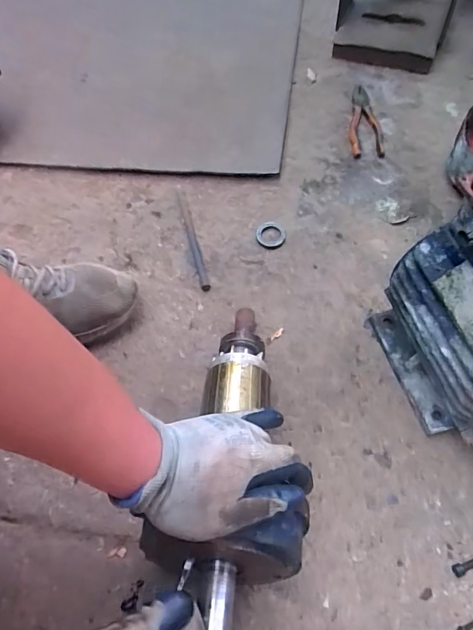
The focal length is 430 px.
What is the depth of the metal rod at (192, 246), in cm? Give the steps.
Edge pixels: (178, 189), (206, 291)
Physical size across the view ≈ 17.3 cm
Apparent size = √((206 − 178)² + (291 − 189)²) = 106 px
Distance from the camera = focal length × physical size ÷ apparent size = 430 × 17.3 ÷ 106 = 70.2 cm
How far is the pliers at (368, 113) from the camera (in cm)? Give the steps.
Edge pixels: (354, 86), (361, 156)
Physical size across the view ≈ 12.9 cm
Apparent size = √((361 − 354)² + (156 − 86)²) = 70 px
Distance from the camera = focal length × physical size ÷ apparent size = 430 × 12.9 ÷ 70 = 79.2 cm
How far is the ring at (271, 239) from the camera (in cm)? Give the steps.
Edge pixels: (255, 236), (285, 236)
Physical size across the view ≈ 4.9 cm
Apparent size = 285 − 255 = 30 px
Distance from the camera = focal length × physical size ÷ apparent size = 430 × 4.9 ÷ 30 = 70.2 cm
